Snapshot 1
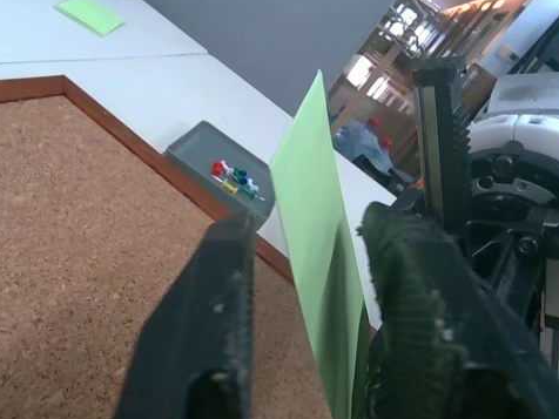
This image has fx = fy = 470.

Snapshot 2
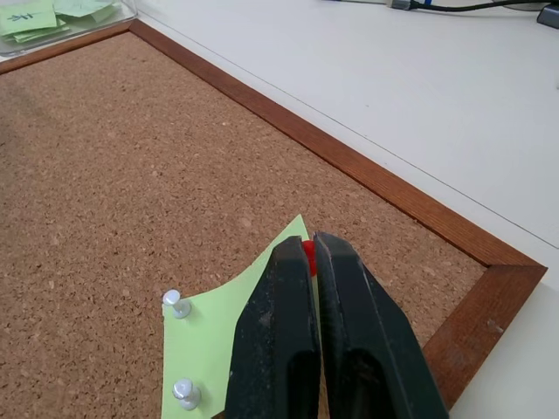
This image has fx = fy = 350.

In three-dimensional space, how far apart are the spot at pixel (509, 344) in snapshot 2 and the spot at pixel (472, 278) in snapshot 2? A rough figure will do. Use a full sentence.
The actual distance between the spot at pixel (509, 344) in snapshot 2 and the spot at pixel (472, 278) in snapshot 2 is close to 0.03 meters.

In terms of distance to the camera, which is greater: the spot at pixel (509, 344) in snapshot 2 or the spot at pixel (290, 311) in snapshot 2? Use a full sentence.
Between the spot at pixel (509, 344) in snapshot 2 and the spot at pixel (290, 311) in snapshot 2, the one lying at greater depth is the spot at pixel (509, 344) in snapshot 2.

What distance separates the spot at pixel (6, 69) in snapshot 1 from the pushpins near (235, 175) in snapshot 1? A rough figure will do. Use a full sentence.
The segment joining the spot at pixel (6, 69) in snapshot 1 and the pushpins near (235, 175) in snapshot 1 has a length of 0.18 meters.

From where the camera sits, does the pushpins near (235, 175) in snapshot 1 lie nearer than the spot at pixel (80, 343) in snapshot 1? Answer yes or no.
no

